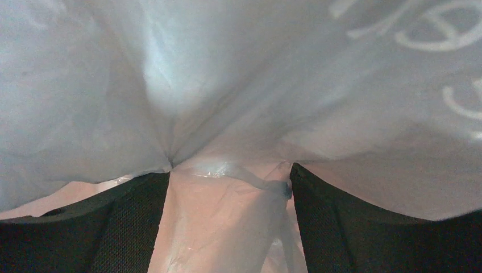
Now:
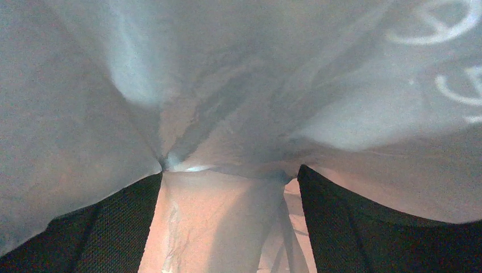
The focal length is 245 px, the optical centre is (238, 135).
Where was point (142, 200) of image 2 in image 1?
on the gripper
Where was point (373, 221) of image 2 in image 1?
on the gripper
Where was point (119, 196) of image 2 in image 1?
on the gripper
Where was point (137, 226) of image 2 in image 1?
on the gripper
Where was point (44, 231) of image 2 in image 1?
on the gripper
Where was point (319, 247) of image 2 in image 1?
on the gripper
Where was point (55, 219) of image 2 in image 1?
on the gripper
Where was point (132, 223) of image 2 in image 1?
on the gripper
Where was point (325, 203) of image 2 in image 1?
on the gripper
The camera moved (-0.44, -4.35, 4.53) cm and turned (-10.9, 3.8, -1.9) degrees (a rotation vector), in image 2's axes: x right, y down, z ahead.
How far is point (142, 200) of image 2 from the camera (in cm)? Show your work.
In image 1: it moves with the camera, so can't triangulate
Depth ≈ 11.8 cm
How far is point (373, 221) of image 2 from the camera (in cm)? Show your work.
In image 1: it moves with the camera, so can't triangulate
Depth ≈ 6.5 cm
